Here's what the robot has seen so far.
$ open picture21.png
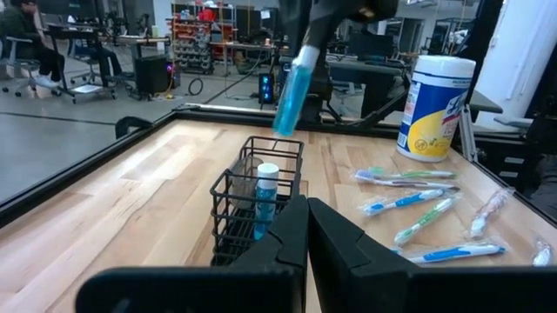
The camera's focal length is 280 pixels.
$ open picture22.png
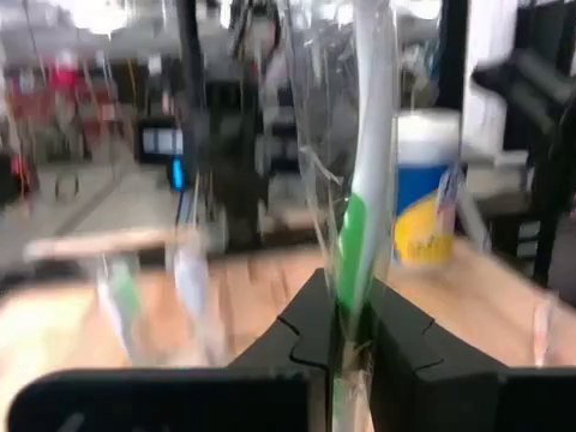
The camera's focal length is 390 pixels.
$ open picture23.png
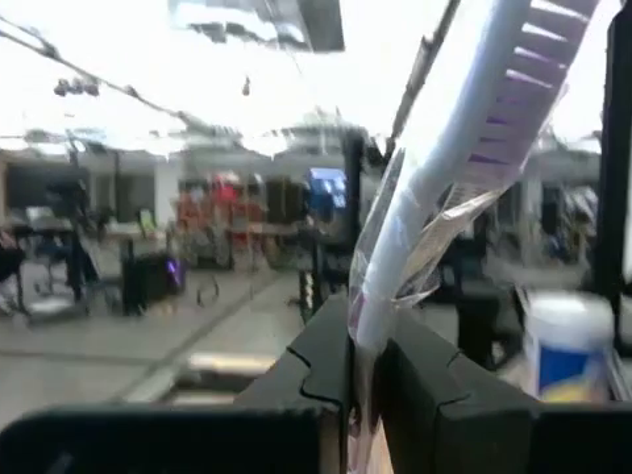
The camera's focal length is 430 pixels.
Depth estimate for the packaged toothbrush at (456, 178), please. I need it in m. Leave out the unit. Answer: 0.071
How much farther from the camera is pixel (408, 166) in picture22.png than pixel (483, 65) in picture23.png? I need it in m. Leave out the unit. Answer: 0.442
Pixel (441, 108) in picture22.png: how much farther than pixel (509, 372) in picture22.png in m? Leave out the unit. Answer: 0.599
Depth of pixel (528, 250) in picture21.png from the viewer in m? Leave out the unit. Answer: 0.376
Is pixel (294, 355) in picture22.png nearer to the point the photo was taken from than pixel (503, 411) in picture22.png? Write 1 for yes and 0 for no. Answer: 0
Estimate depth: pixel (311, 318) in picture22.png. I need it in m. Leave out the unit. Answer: 0.074
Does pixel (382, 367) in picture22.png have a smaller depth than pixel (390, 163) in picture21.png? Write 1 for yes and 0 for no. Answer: 1
